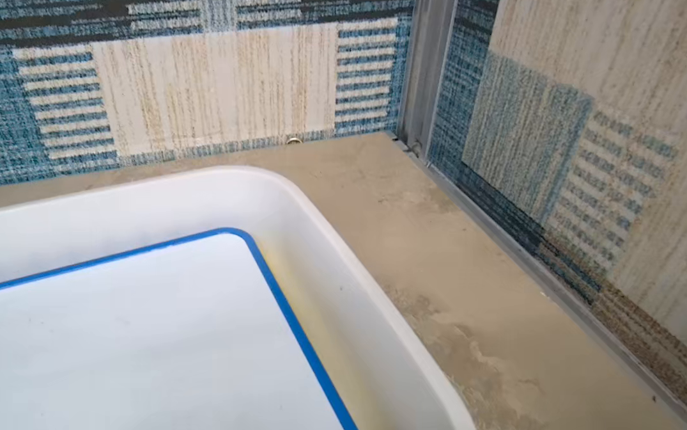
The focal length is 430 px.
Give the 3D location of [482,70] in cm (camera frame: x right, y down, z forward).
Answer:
(13.4, -13.2, 46.7)

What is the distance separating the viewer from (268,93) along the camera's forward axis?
0.486 meters

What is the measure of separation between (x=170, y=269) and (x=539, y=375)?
23.7 cm

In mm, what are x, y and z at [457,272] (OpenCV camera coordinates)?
(84, 42, 341)

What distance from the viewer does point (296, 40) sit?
0.469 metres

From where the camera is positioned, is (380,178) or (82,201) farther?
(380,178)

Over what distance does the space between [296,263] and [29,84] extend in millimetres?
335

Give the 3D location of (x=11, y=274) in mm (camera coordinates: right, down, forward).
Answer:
(-205, 34, 239)

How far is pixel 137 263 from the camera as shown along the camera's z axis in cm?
26.3

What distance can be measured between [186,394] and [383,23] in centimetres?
41.8

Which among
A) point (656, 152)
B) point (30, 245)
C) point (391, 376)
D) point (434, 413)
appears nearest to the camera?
point (434, 413)

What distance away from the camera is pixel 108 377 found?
0.666 feet

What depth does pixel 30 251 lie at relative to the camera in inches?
9.48

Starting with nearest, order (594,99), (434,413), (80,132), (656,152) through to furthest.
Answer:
1. (434,413)
2. (656,152)
3. (594,99)
4. (80,132)

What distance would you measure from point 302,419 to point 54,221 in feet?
0.607

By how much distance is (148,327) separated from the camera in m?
0.228

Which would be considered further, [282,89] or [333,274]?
[282,89]

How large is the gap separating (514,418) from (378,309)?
104 mm

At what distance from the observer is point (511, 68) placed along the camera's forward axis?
43.4cm

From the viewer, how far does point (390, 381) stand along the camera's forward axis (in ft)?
0.693

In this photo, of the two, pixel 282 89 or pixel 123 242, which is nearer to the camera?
pixel 123 242

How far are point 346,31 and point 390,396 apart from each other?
0.380 meters

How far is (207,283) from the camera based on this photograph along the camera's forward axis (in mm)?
257
